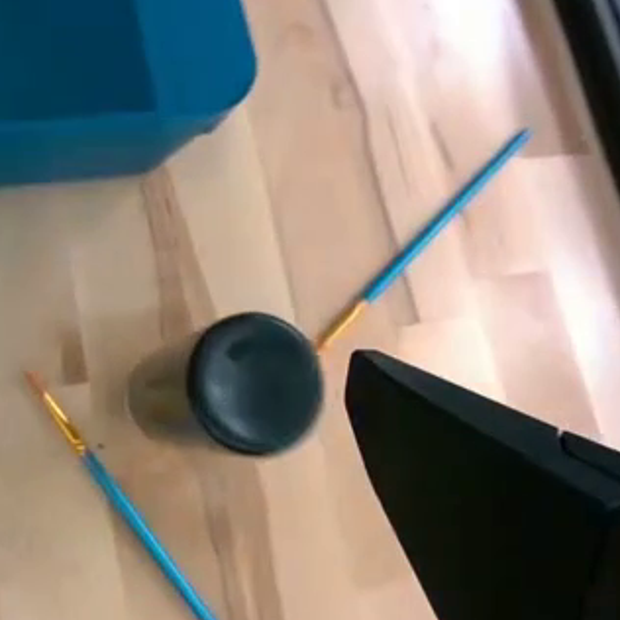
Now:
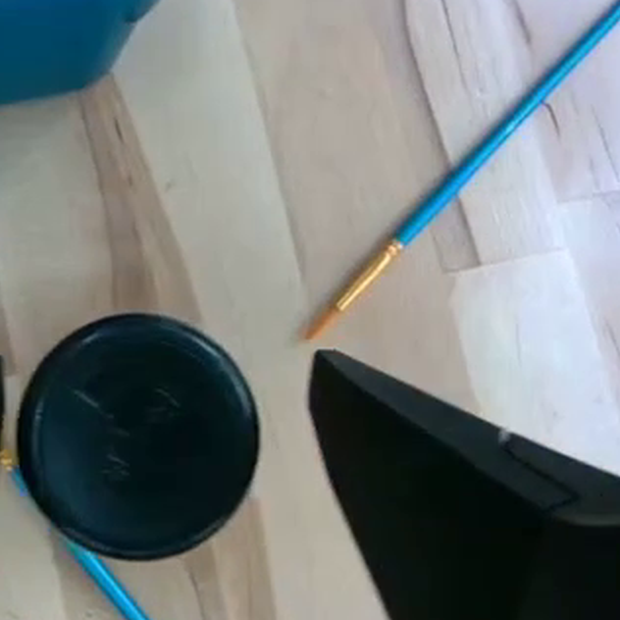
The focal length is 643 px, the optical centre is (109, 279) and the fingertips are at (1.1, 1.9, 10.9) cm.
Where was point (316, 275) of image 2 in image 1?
[307, 321]
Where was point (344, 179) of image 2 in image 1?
[326, 253]
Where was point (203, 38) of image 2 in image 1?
[229, 145]
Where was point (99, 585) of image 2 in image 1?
[141, 540]
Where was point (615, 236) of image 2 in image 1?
[508, 308]
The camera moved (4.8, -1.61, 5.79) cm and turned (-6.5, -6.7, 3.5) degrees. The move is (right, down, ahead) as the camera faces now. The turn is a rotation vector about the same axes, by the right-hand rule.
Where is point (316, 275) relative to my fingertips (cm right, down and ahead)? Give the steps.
In image 1: (307, 321)
Lens distortion: small
Corrected for the turn = (307, 321) rotated by (6.5, 6.7, -3.5) degrees = (393, 233)
Shift in x = 393 - 316 = 77 px
Pixels from centre = 393 - 109 = 284 px
Depth = (focal length × move right - pixels from centre × move ahead) / shift = (643 × 4.8 - 284 × 5.79) / 77 = (3086.4 - 1644.36) / 77 = 1442.04 / 77 = 18.7 cm
Right of the camera = (x - centre x) × depth / focal length = (316 - 109) × 18.7 / 643 = 6.0 cm
Down from the camera = (y - centre y) × depth / focal length = (275 - 279) × 18.7 / 643 = -0.1 cm
From the fingertips = (right, down, depth) - fingertips = (6.0, -0.1, 18.7) - (1.1, 1.9, 10.9) = (4.9, -2.0, 7.8) cm
Between the fingers? no
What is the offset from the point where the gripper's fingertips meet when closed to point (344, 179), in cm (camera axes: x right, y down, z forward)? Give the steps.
In image 1: (326, 253)
Lens distortion: small
Corrected for the turn = (326, 253) rotated by (6.5, 6.7, -3.5) degrees = (413, 160)
Shift in x = 413 - 344 = 69 px
Pixels from centre = 413 - 109 = 304 px
Depth = (focal length × move right - pixels from centre × move ahead) / shift = (643 × 4.8 - 304 × 5.79) / 69 = (3086.4 - 1760.16) / 69 = 1326.24 / 69 = 19.2 cm
Right of the camera = (x - centre x) × depth / focal length = (344 - 109) × 19.2 / 643 = 7.0 cm
Down from the camera = (y - centre y) × depth / focal length = (179 - 279) × 19.2 / 643 = -3.0 cm
From the fingertips = (right, down, depth) - fingertips = (7.0, -3.0, 19.2) - (1.1, 1.9, 10.9) = (5.9, -4.9, 8.3) cm
Between the fingers? no
